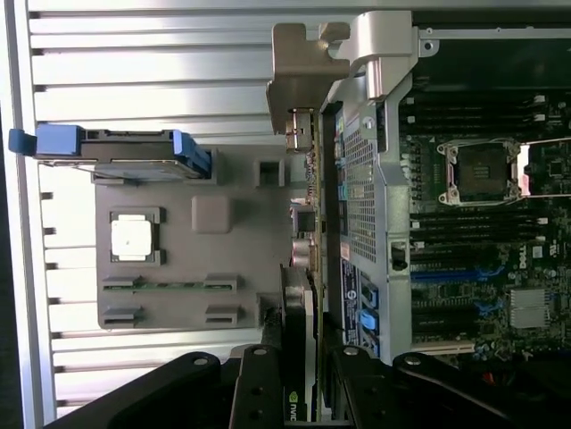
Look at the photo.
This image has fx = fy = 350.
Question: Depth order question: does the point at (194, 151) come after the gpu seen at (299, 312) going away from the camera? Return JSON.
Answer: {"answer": true}

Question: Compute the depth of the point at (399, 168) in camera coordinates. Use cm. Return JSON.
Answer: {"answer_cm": 25.3}

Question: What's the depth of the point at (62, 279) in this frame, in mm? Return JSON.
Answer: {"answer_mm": 399}

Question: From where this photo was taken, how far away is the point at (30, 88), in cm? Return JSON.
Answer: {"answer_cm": 39.1}

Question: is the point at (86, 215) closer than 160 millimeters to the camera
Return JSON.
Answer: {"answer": false}

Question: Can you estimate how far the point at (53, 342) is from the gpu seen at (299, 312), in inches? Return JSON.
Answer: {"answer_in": 15.7}

